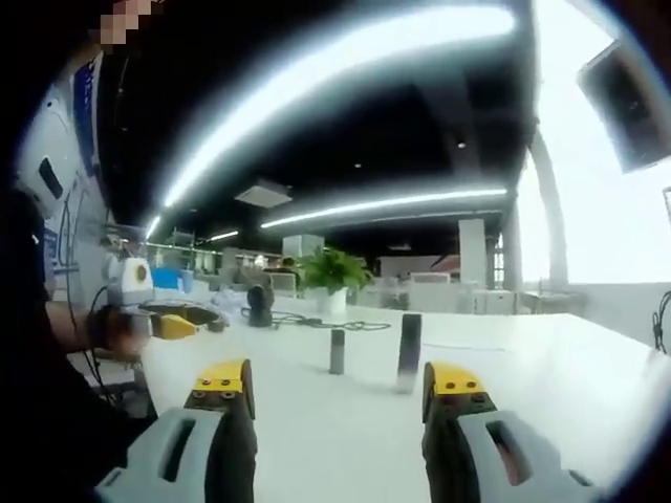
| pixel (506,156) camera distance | 2.4 m |
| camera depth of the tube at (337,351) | 0.4 m |
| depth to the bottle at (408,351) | 0.3 m |
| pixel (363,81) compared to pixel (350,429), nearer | Pixel (350,429) |
